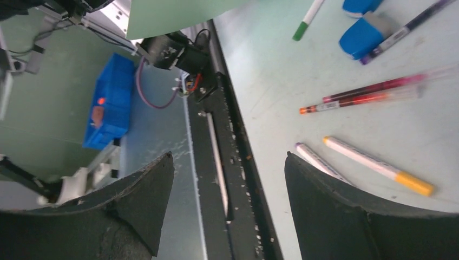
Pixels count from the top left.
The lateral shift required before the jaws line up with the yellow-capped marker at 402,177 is 17.9 cm to the right.
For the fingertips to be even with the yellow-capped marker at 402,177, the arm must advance 3.1 cm.
